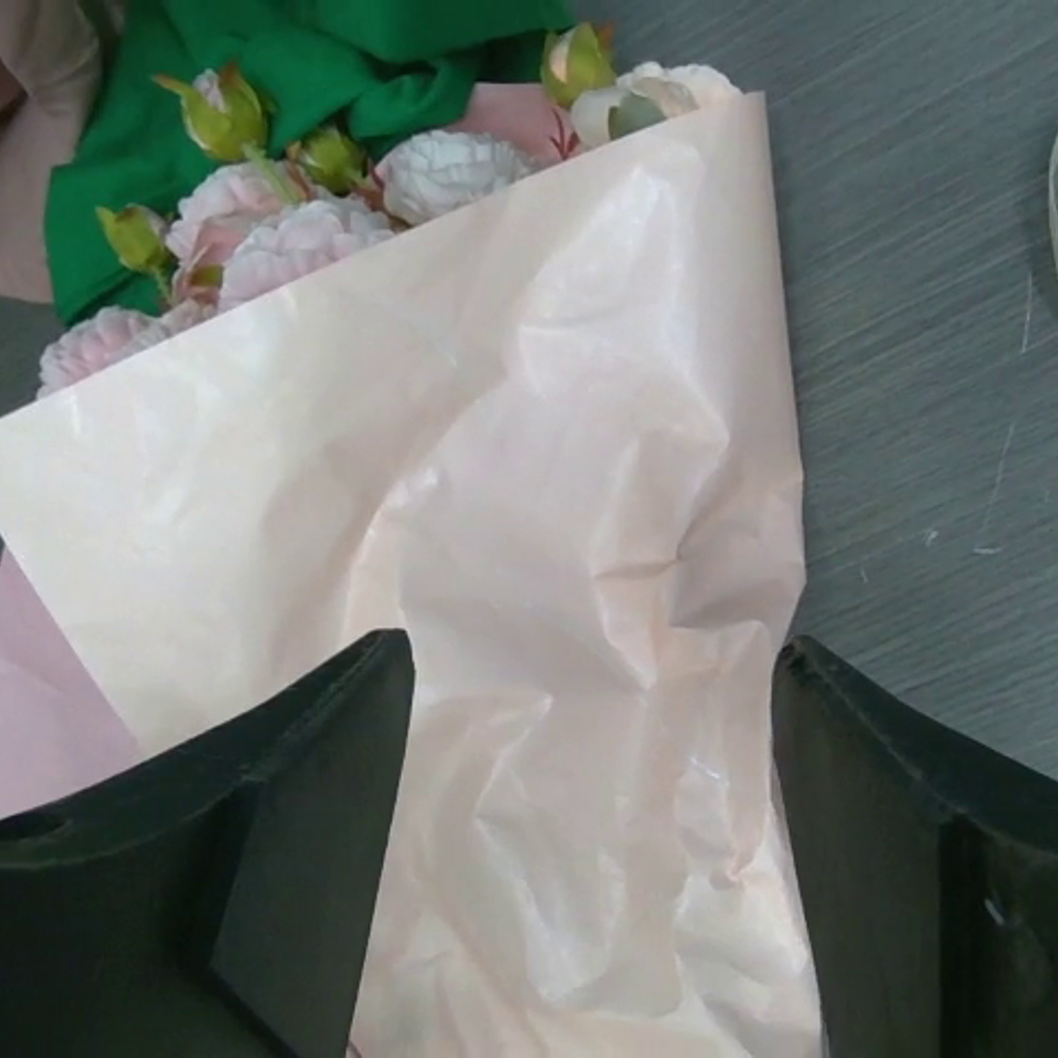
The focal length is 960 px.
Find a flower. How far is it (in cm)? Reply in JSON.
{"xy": [441, 170], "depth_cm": 32.0}
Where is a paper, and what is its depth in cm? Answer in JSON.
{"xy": [455, 450], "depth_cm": 29.7}
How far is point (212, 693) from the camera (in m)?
0.29
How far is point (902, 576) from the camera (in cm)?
32.1
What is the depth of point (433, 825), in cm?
30.2
